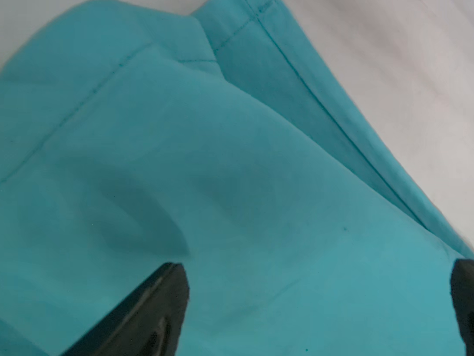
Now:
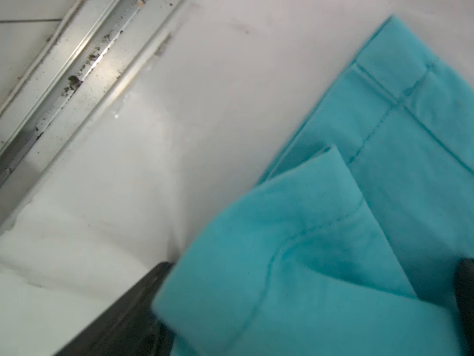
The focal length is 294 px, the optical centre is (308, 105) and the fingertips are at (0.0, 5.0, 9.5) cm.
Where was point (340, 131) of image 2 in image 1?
[218, 23]
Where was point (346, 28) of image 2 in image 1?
out of view
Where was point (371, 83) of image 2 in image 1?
out of view
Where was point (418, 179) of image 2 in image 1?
[262, 67]
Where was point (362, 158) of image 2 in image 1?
[229, 45]
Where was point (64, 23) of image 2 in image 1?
out of view
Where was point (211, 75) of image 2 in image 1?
out of view
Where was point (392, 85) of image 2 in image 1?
[252, 1]
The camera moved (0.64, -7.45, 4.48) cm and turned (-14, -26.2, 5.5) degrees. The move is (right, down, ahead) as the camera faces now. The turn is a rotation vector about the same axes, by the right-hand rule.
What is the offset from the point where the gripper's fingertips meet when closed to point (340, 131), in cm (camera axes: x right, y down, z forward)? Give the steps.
Same point in image 1: (218, 23)
Lens distortion: small
Without the rotation = (218, 23) rotated by (14, 26.2, -5.5) degrees = (342, -54)
Parallax in y = -54 - 131 = -185 px
Pixels from centre = -54 - 105 = -159 px
Depth = (focal length * move down - pixels from centre * move ahead) / parallax = (294 * (-7.45) - (-159) * 4.48) / (-185) = (-2190.3 - (-712.32)) / (-185) = -1477.98 / (-185) = 8.0 cm
Right of the camera = (x - centre x) * depth / focal length = (340 - 308) * 8.0 / 294 = 0.9 cm
Down from the camera = (y - centre y) * depth / focal length = (131 - 105) * 8.0 / 294 = 0.7 cm
Offset = (right, down, depth) - fingertips = (0.9, 0.7, 8.0) - (0.0, 5.0, 9.5) = (0.9, -4.3, -1.5) cm
Between the fingers? no
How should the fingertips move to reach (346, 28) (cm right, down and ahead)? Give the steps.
Same point in image 1: out of view, so can't triangulate
Depth: about 7.9 cm
Right of the camera: about 1.0 cm
Down from the camera: about -1.9 cm
Offset = (right, down, depth) - fingertips = (1.0, -1.9, 7.9) - (0.0, 5.0, 9.5) = (1.0, -6.9, -1.6) cm
Between the fingers? no
